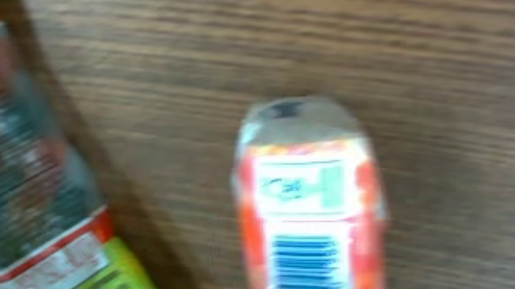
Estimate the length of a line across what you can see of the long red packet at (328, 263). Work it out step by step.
Actual size: about 2.6 cm
Opposite edges: (250, 276), (382, 255)
Size in the image = sqrt((382 - 250)^2 + (276 - 255)^2) = 134 px
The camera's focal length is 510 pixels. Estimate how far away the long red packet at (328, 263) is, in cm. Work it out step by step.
Distance = focal length * actual size / size in the image = 510 * 2.6 / 134 = 9.9 cm
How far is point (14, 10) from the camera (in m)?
0.155
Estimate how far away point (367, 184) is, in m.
0.092
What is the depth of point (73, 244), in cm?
14.9
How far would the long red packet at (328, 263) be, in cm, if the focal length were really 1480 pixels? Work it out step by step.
Distance = focal length * actual size / size in the image = 1480 * 2.6 / 134 = 28.7 cm
